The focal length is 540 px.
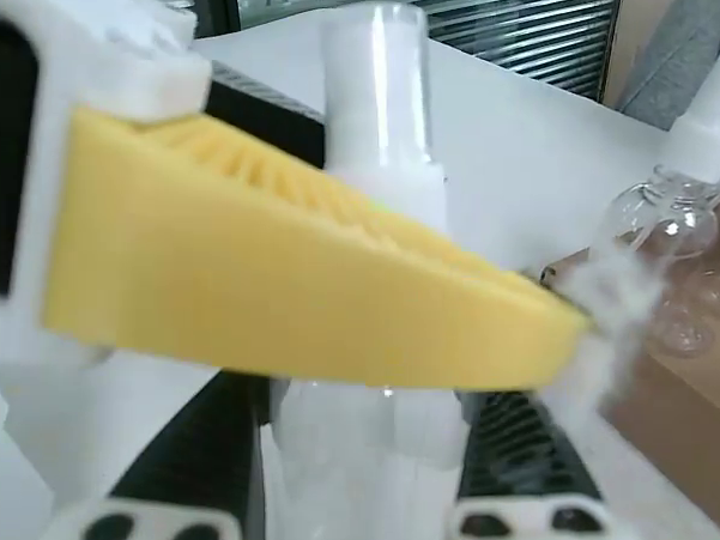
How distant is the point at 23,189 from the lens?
65 mm

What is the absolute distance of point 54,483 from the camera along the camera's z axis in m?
0.21

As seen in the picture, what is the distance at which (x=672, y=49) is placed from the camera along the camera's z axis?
1.410 ft

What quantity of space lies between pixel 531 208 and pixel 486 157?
0.08 meters

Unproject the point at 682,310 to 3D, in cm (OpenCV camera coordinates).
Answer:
(17.0, 2.2, 28.1)

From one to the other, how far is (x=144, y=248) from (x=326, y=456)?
6.6 centimetres

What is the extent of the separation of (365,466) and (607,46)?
3.632 ft

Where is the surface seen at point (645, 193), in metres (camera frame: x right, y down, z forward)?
(0.107, -0.029, 0.201)

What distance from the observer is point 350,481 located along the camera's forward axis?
0.374 ft

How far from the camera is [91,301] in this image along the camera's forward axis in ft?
0.21

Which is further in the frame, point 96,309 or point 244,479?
point 244,479

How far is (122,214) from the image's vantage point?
62 mm

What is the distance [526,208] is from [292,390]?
0.30 m

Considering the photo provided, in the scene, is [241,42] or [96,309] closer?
[96,309]

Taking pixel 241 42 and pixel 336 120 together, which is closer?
pixel 336 120

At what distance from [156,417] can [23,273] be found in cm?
18.8

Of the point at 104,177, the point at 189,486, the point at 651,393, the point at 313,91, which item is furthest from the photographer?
the point at 313,91

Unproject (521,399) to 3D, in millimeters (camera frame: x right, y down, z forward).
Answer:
(32, 26, 106)

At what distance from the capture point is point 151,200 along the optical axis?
6.3 centimetres

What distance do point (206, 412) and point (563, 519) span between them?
0.210 ft

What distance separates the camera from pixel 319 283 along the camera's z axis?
7.3 cm

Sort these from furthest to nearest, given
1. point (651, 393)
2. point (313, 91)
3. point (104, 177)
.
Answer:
point (313, 91), point (651, 393), point (104, 177)

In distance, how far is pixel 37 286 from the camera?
67 mm
